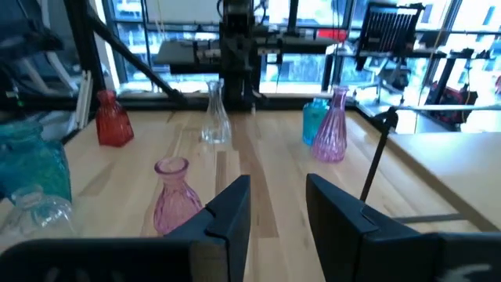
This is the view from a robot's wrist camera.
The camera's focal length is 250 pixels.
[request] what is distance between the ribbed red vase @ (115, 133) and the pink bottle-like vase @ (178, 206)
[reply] 31.6cm.
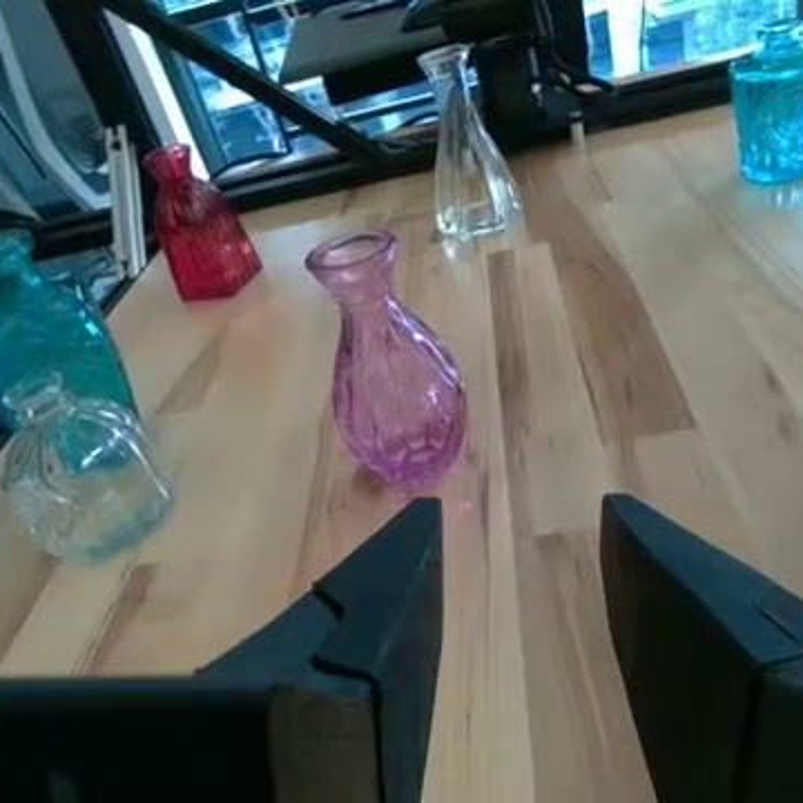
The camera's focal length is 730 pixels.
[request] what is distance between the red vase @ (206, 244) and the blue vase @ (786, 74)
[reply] 42.8cm.
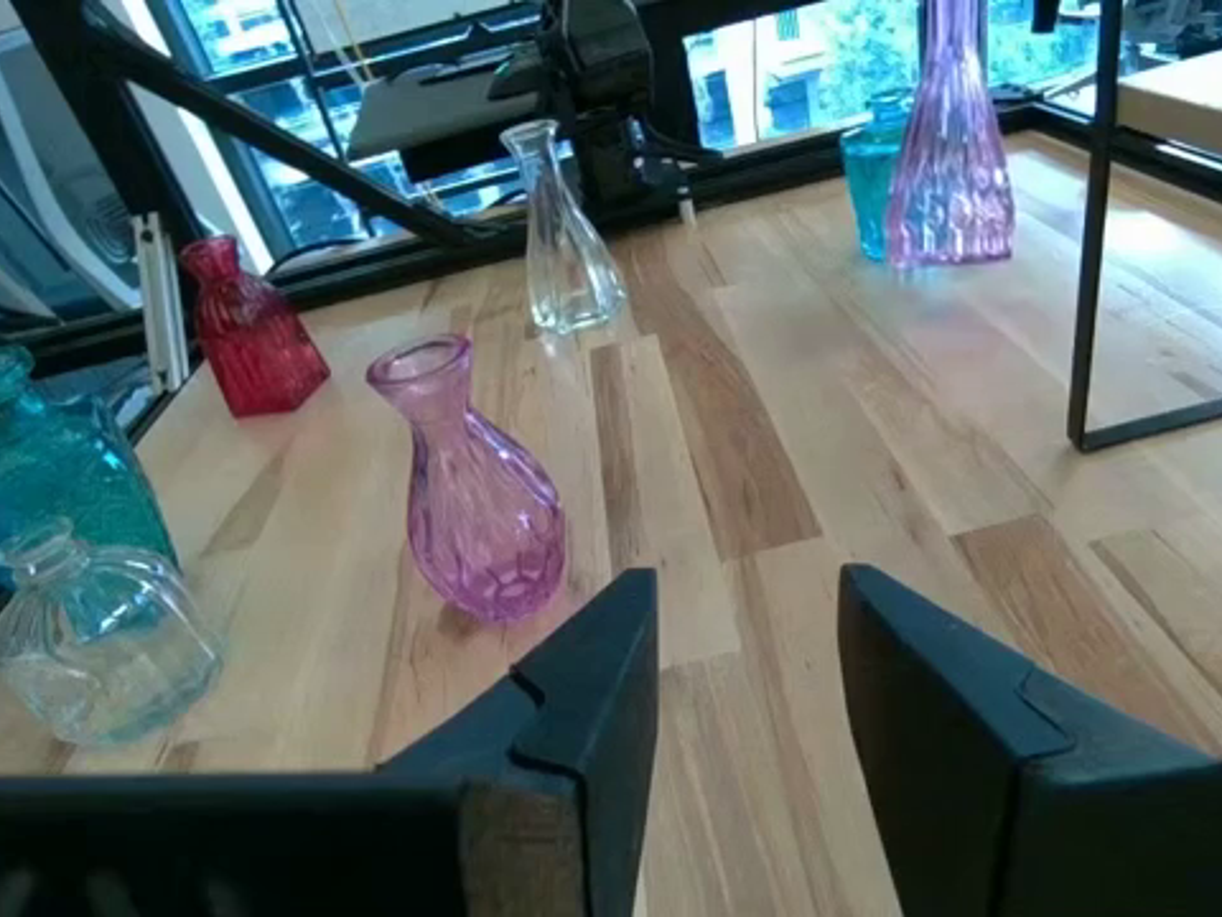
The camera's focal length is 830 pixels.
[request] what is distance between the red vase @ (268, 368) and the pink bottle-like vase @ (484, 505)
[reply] 31.9cm.
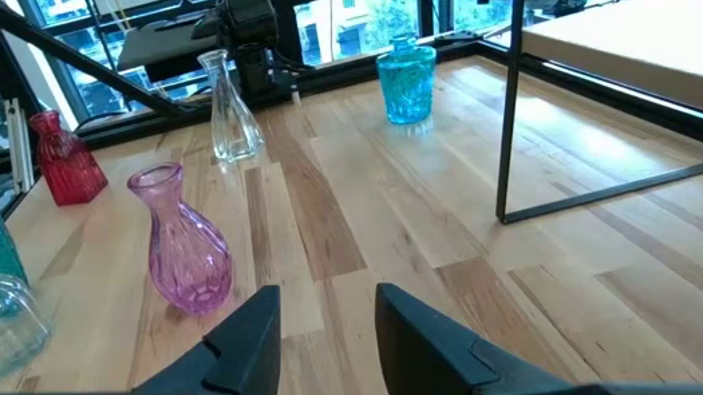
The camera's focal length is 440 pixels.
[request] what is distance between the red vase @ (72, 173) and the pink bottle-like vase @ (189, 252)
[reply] 32.0cm.
